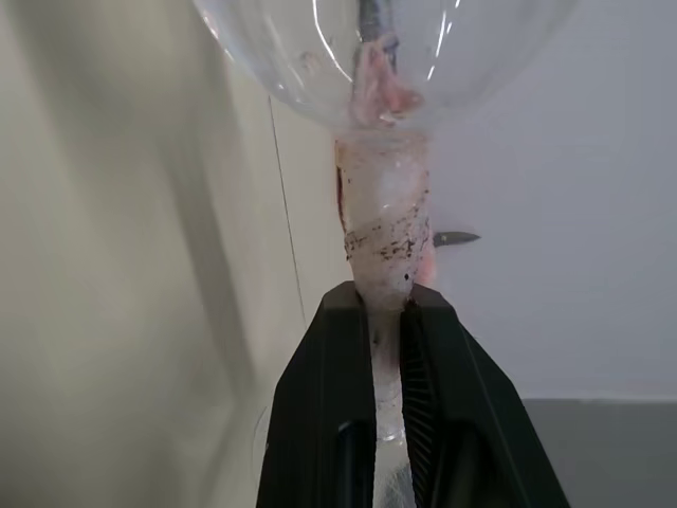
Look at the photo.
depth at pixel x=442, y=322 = 74 millimetres
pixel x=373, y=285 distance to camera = 78 millimetres
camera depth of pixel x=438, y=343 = 70 millimetres
